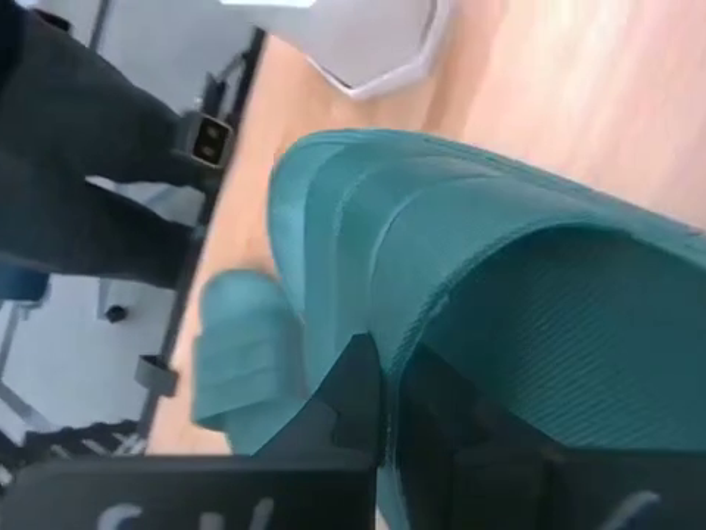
In this image, the depth of the wide ribbed strap located at <462, 331> is roughly 13 cm.
The actual distance between the wide ribbed strap located at <462, 331> and point <303, 271> is close to 6 cm.
Point <158, 461> has a depth from the camera of 3 cm.
In the comparison between point <667, 124> and point <303, 271>, the closer to the camera is point <303, 271>.
The camera is separated from point <128, 401> by 168 cm.
When point <466, 200> and point <615, 149> are compared by camera distance, the farther is point <615, 149>.
